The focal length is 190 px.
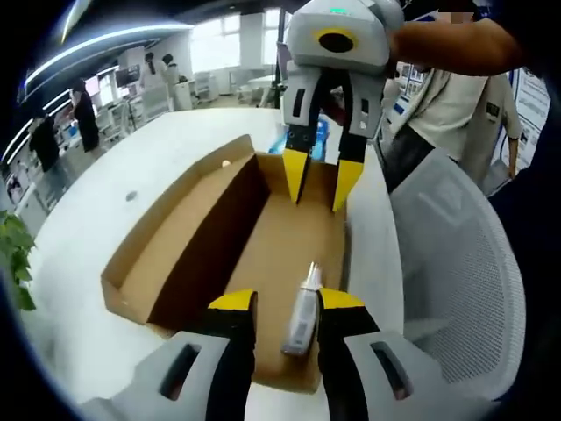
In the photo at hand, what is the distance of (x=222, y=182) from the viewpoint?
0.863ft

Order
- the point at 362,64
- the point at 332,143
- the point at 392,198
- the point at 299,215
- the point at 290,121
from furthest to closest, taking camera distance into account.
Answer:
1. the point at 332,143
2. the point at 392,198
3. the point at 299,215
4. the point at 290,121
5. the point at 362,64

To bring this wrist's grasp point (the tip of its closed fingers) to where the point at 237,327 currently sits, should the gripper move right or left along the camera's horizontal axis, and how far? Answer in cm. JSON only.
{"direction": "left", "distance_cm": 1.9}

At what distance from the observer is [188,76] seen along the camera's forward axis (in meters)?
3.369

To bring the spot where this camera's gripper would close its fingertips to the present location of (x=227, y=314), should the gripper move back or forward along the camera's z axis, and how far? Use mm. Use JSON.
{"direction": "back", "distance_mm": 49}

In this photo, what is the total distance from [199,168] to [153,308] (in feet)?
0.995

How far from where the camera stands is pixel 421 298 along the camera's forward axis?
0.209 meters

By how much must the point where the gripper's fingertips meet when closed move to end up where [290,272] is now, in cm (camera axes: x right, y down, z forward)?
(0.7, 3.7, 12.1)

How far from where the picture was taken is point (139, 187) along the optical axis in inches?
14.43

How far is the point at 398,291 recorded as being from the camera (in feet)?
0.729

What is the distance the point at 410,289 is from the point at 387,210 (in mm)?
171

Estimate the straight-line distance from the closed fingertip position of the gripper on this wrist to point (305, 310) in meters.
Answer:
0.087

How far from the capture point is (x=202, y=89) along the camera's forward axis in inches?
138.30

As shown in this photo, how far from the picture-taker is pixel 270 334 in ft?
0.598

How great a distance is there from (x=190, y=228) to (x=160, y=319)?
0.110 meters

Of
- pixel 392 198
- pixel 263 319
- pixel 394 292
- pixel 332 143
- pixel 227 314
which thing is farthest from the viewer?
pixel 332 143

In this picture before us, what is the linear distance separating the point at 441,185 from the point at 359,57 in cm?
29.2

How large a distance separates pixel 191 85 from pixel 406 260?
4.867 metres

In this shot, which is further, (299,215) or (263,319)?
(299,215)

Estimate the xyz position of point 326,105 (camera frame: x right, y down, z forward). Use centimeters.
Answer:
(4.0, -10.6, 16.5)

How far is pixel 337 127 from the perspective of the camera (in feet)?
2.128

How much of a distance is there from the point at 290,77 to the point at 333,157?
0.366 meters

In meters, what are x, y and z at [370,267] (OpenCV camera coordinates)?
(0.128, 0.090, 0.255)

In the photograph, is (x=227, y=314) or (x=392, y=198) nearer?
(x=227, y=314)

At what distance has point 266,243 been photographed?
0.277 metres

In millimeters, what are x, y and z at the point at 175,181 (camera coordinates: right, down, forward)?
(-217, -54, 309)

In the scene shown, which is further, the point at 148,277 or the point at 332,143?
the point at 332,143
